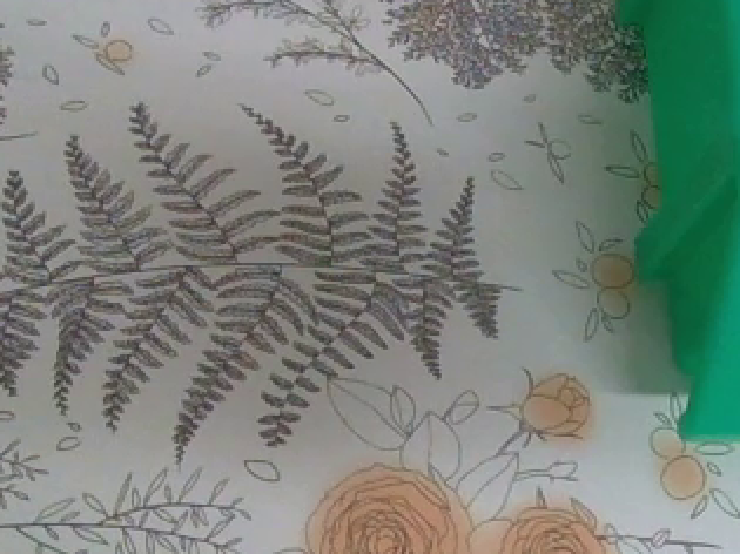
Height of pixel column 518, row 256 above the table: 0 mm.
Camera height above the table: 235 mm.
